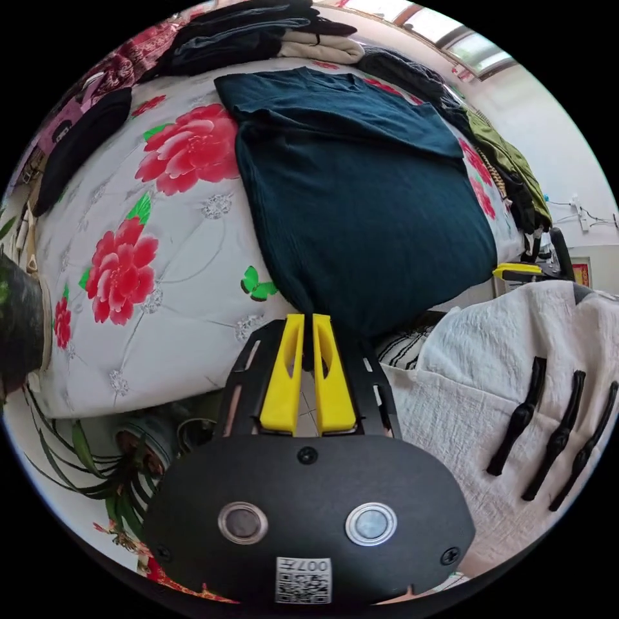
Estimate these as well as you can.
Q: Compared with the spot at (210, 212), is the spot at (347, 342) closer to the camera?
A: yes
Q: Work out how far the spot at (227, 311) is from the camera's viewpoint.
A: It's about 0.148 m away.
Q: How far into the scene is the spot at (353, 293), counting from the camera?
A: Approximately 0.177 m.
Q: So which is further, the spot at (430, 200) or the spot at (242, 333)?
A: It's the spot at (430, 200).
